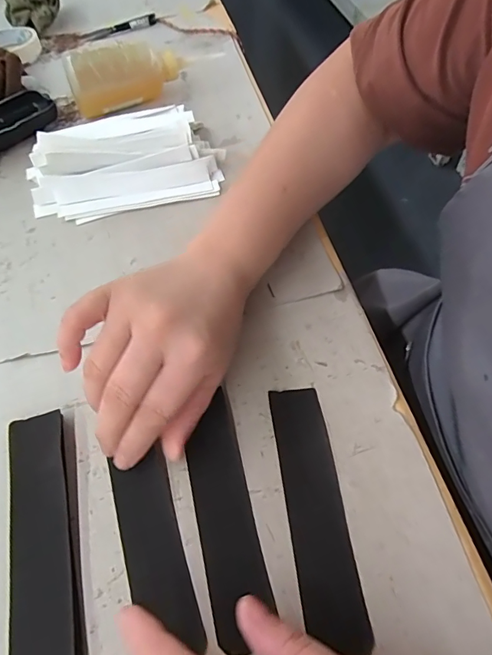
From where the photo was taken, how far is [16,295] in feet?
1.152

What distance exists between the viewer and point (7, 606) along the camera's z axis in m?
0.237

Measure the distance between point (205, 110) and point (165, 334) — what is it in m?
0.337

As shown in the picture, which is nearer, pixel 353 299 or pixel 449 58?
pixel 449 58

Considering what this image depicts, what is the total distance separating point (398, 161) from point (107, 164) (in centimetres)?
31.3

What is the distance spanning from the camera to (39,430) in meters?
0.287

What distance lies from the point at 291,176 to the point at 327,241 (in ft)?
0.239

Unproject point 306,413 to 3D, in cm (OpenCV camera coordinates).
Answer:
(3.8, 5.5, 29.0)

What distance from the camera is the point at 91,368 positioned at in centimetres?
24.5

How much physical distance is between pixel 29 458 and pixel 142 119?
31.3cm

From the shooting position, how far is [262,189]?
1.019 feet

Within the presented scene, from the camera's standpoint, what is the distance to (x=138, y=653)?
185 millimetres

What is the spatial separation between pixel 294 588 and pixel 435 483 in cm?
9.9

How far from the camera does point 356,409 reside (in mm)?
290

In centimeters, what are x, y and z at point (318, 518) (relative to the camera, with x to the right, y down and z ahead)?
(4.0, 10.6, 25.6)

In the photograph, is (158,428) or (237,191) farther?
(237,191)

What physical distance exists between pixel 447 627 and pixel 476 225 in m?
0.203

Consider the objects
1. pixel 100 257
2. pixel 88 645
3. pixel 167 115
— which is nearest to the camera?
pixel 88 645

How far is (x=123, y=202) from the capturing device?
0.402 metres

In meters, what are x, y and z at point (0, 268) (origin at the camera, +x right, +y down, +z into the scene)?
(-0.207, -0.050, 0.367)

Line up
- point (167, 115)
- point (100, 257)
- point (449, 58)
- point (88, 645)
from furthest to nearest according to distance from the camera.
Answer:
point (167, 115) > point (100, 257) > point (449, 58) > point (88, 645)

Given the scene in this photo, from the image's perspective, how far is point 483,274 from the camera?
0.228 meters

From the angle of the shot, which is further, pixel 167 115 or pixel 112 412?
pixel 167 115
